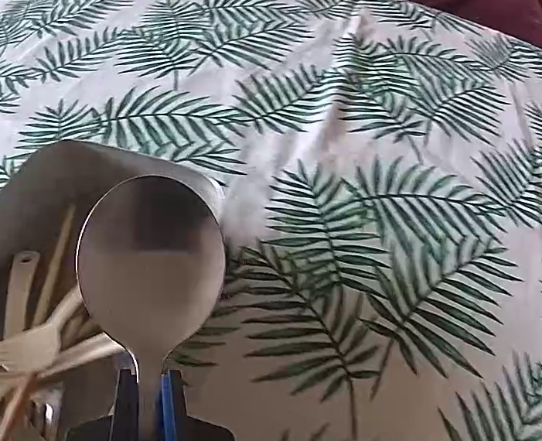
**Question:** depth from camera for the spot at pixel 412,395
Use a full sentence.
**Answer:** The camera is separated from the spot at pixel 412,395 by 242 millimetres.

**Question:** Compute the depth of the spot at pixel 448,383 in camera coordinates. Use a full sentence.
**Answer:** The distance from the camera to the spot at pixel 448,383 is 248 millimetres.

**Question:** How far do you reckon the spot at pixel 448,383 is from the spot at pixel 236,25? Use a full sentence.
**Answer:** A string stretched from the spot at pixel 448,383 to the spot at pixel 236,25 would measure 384 millimetres.

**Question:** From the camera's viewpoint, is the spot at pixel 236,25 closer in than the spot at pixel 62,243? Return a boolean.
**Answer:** False

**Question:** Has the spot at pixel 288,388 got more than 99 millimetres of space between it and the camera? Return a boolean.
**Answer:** True

